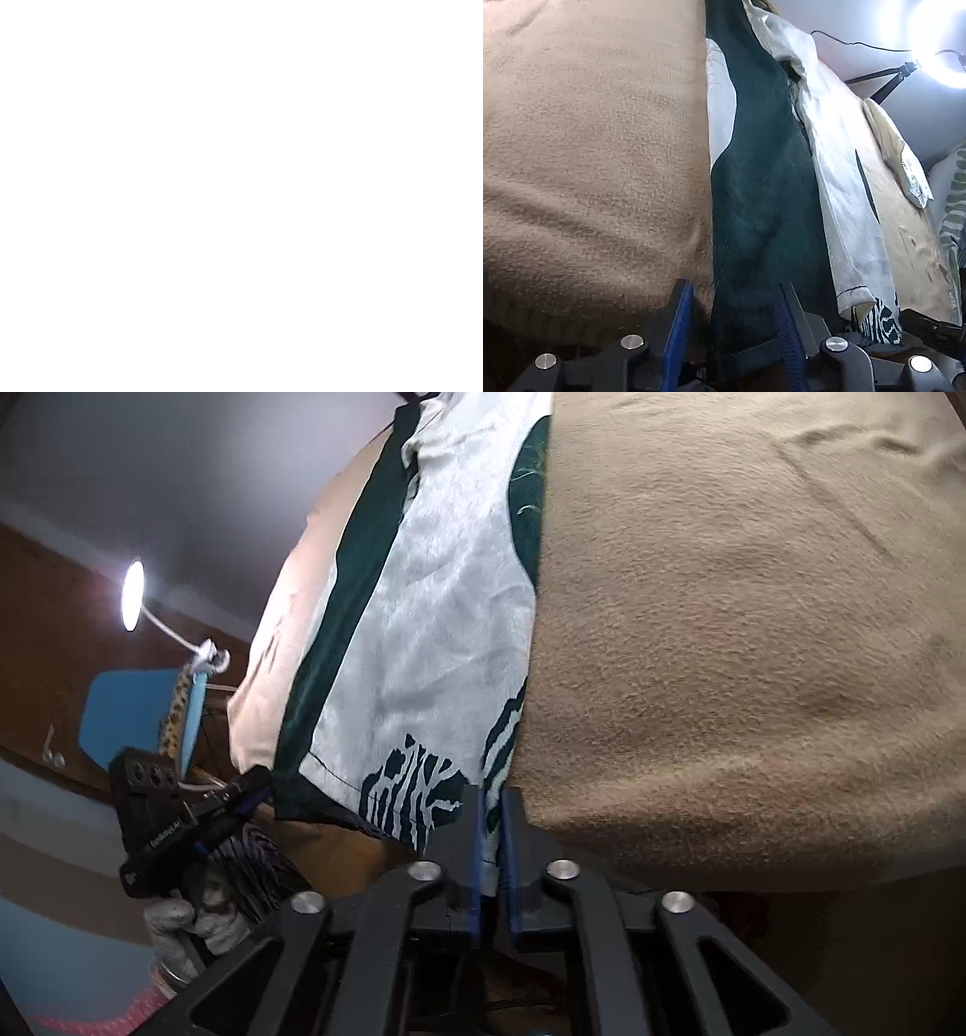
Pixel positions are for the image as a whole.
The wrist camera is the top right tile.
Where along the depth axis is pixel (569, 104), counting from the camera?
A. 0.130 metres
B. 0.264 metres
A
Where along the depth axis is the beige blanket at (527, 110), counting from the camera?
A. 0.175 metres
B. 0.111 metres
B
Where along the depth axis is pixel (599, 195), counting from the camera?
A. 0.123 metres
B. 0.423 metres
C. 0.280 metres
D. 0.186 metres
A
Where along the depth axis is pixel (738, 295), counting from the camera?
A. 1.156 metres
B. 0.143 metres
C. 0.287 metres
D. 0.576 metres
B
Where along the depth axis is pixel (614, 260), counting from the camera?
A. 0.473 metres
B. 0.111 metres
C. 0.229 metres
B
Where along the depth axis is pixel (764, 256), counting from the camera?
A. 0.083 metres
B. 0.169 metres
B
